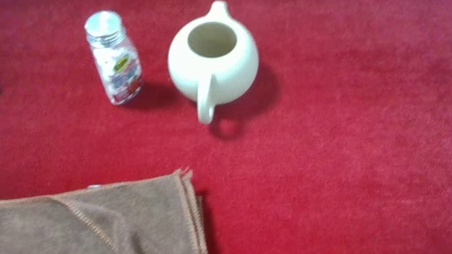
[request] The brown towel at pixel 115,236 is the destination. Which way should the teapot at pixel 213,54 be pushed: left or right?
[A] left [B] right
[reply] [A]
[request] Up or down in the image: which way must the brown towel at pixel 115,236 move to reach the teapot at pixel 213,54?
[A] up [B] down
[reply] [A]
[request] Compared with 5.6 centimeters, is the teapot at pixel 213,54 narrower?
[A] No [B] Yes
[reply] [A]
